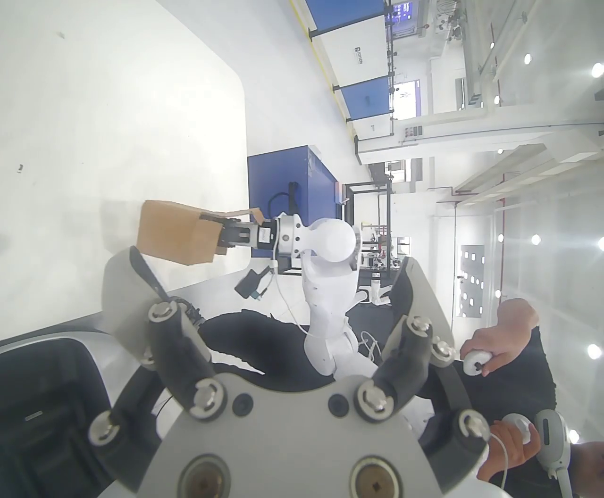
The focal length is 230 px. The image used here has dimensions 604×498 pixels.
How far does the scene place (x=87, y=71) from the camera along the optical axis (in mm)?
319

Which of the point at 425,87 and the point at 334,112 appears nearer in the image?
the point at 334,112

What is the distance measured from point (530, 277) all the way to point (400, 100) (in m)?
5.382

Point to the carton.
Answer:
(177, 233)

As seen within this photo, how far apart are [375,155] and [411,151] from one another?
0.849 m

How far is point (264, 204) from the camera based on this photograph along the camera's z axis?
84.8 cm

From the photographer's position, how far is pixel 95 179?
33.9 cm

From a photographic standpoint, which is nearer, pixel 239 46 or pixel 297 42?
pixel 239 46

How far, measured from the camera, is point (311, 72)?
330.6cm

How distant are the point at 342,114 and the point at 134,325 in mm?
5785

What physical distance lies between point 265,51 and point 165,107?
2.394 m

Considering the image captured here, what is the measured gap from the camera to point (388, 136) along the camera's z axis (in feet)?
18.160

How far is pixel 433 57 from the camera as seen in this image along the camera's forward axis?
5106mm

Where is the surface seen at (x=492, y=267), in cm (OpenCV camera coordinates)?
(553.9, 52.0, 602.3)

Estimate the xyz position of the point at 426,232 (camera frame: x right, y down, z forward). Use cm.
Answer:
(398.4, -48.7, 668.5)

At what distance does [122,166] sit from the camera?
1.238ft

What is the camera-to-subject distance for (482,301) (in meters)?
6.099

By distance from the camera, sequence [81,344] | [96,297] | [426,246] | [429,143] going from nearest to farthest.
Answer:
1. [96,297]
2. [81,344]
3. [429,143]
4. [426,246]
